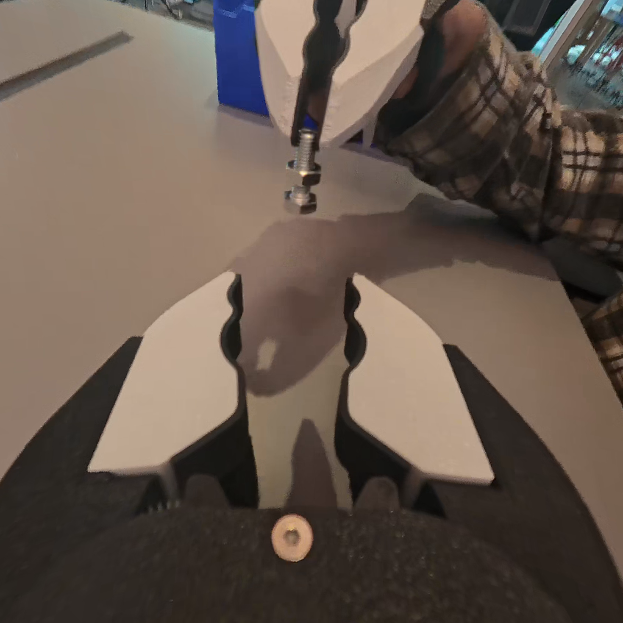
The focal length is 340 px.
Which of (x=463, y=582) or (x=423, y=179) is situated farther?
(x=423, y=179)

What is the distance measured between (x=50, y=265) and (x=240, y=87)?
31.5 centimetres

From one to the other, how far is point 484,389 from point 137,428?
76 millimetres

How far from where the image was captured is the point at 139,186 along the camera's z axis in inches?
11.23

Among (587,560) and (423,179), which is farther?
(423,179)

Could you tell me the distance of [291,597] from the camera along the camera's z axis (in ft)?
0.146

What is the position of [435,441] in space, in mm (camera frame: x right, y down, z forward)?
(24, 26, 69)

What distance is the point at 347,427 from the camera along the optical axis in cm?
7.3

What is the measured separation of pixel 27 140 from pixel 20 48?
0.702 feet

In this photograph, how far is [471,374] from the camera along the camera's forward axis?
0.085 m

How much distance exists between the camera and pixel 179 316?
98 millimetres

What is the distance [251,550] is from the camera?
0.048 metres

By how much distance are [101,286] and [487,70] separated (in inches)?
11.95

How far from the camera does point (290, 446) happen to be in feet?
0.610

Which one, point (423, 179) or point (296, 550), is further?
point (423, 179)

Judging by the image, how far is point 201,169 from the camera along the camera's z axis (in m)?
0.322

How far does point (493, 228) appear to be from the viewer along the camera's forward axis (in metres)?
0.391

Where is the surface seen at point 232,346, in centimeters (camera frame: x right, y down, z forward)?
(-2.4, 1.0, 10.0)

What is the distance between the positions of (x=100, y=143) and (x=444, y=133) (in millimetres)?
307

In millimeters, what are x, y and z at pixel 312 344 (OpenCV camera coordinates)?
(0, 22, 230)
